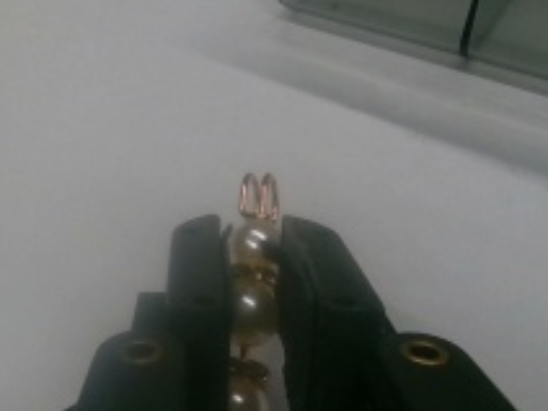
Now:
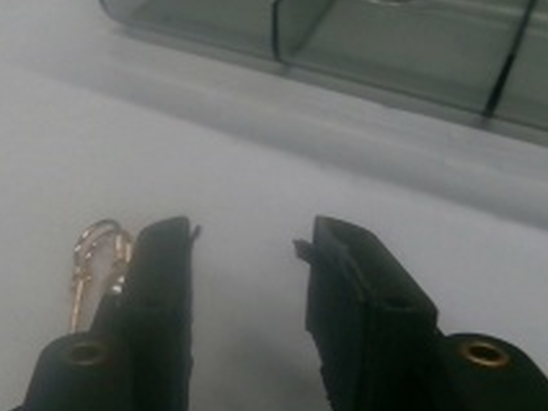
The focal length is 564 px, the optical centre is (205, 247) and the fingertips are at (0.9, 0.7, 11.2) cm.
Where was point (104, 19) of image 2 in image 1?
[270, 2]
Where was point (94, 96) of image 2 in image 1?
[261, 82]
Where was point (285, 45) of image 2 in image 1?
[473, 38]
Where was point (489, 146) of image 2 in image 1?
out of view
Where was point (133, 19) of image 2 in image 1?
[300, 4]
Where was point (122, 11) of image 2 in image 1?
out of view
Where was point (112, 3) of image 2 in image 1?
out of view
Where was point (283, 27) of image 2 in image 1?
[477, 19]
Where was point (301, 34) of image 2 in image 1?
[484, 27]
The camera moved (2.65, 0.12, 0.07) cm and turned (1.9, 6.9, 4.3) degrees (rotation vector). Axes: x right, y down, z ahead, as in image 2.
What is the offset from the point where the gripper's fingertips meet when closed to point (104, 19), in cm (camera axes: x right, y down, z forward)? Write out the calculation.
In image 1: (270, 2)
Lens distortion: small
Without the rotation = (270, 2) rotated by (-1.9, -6.9, -4.3) degrees = (184, 23)
Disparity in x = 184 − 104 = 80 px
Pixels from centre = 184 − 205 = -21 px
Depth = (focal length × move right − pixels from centre × move ahead) ÷ disparity = (564 × 2.65 − (-21) × 0.07) ÷ 80 = (1494.6 − (-1.47)) ÷ 80 = 1496.07 ÷ 80 = 18.7 cm
Right of the camera = (x − centre x) × depth ÷ focal length = (104 − 205) × 18.7 ÷ 564 = -3.3 cm
Down from the camera = (y − centre y) × depth ÷ focal length = (19 − 247) × 18.7 ÷ 564 = -7.6 cm
From the fingertips = (right, down, depth) − fingertips = (-3.3, -7.6, 18.7) − (0.9, 0.7, 11.2) = (-4.2, -8.3, 7.5) cm
Between the fingers? no
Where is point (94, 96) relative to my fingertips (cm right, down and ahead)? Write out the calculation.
In image 1: (261, 82)
Lens distortion: small
Without the rotation = (261, 82) rotated by (-1.9, -6.9, -4.3) degrees = (181, 101)
Disparity in x = 181 − 94 = 87 px
Pixels from centre = 181 − 205 = -24 px
Depth = (focal length × move right − pixels from centre × move ahead) ÷ disparity = (564 × 2.65 − (-24) × 0.07) ÷ 87 = (1494.6 − (-1.68)) ÷ 87 = 1496.28 ÷ 87 = 17.2 cm
Right of the camera = (x − centre x) × depth ÷ focal length = (94 − 205) × 17.2 ÷ 564 = -3.4 cm
Down from the camera = (y − centre y) × depth ÷ focal length = (96 − 247) × 17.2 ÷ 564 = -4.6 cm
From the fingertips = (right, down, depth) − fingertips = (-3.4, -4.6, 17.2) − (0.9, 0.7, 11.2) = (-4.3, -5.3, 6.0) cm
Between the fingers? no
